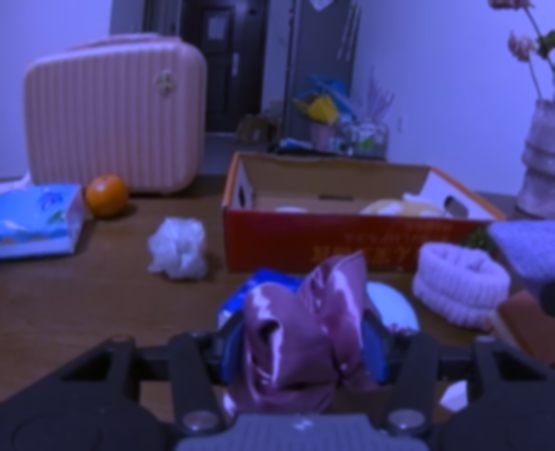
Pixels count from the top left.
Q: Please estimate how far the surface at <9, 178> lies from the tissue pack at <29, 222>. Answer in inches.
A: 16.9 inches or so.
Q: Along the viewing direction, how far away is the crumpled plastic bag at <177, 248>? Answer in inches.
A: Roughly 12.8 inches from the viewpoint.
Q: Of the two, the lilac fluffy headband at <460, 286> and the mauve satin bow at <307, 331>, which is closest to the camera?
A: The mauve satin bow is nearer the lens.
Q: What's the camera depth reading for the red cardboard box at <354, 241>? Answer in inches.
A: About 13.7 inches from the camera.
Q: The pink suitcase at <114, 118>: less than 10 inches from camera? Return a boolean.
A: False
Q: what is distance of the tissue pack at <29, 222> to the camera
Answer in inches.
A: It's roughly 13.0 inches from the lens.
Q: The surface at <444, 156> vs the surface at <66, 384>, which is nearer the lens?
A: The surface at <66, 384> is closest.
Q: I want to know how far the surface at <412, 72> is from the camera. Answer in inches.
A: Roughly 66.5 inches.
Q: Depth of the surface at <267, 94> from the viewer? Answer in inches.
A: Around 180.1 inches.
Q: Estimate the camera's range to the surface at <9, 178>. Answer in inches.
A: The depth is 23.9 inches.
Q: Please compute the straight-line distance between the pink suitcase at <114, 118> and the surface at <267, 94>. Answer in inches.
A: Looks like 174.0 inches.
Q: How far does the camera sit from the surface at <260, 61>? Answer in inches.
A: 171.8 inches from the camera.
